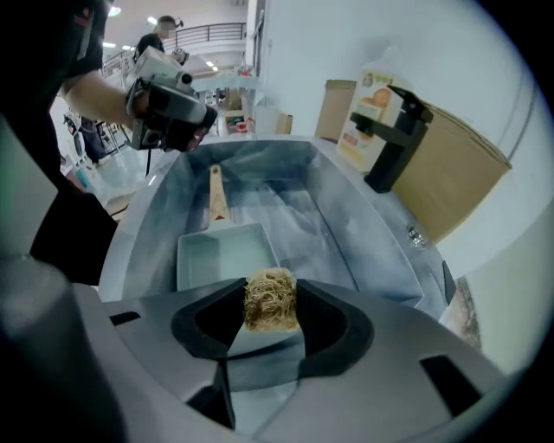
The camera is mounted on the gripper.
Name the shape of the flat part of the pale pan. Roughly square
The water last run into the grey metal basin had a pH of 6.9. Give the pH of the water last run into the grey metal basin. The water last run into the basin had a pH of 6.9.
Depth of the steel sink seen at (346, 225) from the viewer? 247 millimeters
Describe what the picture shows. A gripper holds a tan, stringy-looking object in front of a grey metal basin containing a pale pan with a wooden handle, with cardboard and a printed package to the right and people in the background.
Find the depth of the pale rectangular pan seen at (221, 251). 236 millimeters
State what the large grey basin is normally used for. Holding water for washing
